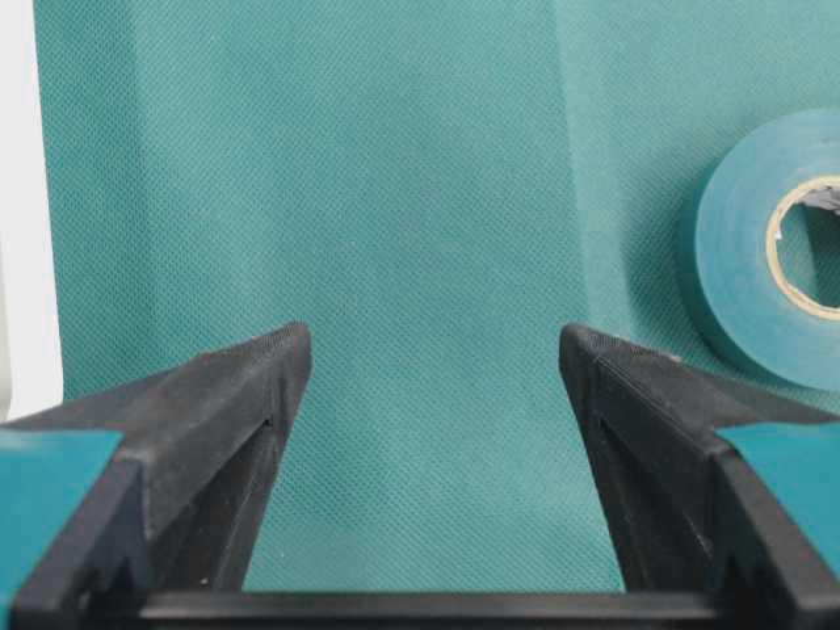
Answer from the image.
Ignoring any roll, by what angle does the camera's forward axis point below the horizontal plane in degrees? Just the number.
84

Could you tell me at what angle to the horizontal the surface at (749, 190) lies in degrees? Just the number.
1

